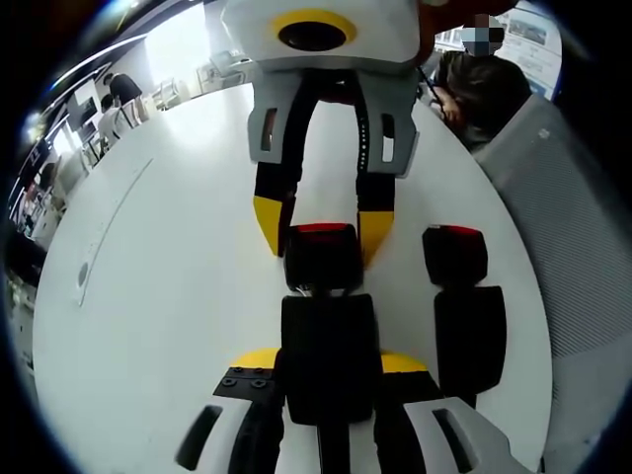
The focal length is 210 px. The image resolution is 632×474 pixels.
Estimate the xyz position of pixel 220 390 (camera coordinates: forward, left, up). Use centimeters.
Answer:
(6.2, 4.2, -5.5)

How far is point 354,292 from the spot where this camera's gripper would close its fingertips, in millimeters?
43

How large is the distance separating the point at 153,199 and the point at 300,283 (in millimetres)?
237

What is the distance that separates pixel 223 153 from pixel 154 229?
135mm

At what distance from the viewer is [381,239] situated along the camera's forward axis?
0.419 feet

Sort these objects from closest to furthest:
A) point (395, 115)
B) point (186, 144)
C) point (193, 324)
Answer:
point (395, 115) → point (193, 324) → point (186, 144)

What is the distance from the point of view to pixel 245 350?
0.393 ft

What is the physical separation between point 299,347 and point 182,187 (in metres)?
0.235

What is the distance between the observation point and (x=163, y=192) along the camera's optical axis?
204mm

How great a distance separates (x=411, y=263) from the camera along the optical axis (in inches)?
6.01

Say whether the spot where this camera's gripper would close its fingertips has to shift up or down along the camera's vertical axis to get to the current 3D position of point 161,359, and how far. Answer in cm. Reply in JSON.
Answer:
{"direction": "down", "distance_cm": 2.6}

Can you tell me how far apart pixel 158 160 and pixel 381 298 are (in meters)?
0.400

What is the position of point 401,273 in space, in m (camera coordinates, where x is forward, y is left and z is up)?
(0.148, -0.056, -0.016)

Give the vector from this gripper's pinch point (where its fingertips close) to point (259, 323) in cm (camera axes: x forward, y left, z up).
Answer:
(1.4, 4.8, 1.0)

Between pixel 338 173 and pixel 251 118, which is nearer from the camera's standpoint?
pixel 251 118

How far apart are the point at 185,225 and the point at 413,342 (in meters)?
0.223

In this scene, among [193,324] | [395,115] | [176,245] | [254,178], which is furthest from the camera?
[254,178]

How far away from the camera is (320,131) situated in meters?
0.254

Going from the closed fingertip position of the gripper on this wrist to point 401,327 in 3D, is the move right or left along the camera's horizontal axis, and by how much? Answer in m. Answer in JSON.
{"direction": "right", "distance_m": 0.047}

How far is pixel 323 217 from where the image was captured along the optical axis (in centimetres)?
17.4

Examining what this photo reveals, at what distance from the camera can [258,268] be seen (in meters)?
0.151

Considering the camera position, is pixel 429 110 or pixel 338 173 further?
pixel 429 110

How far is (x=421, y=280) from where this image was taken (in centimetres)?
14.5

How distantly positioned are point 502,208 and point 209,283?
0.327m

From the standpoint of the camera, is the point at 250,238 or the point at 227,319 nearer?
the point at 227,319

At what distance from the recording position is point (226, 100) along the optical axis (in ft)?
1.278

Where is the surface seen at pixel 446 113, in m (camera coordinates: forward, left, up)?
(0.599, -0.488, 0.560)
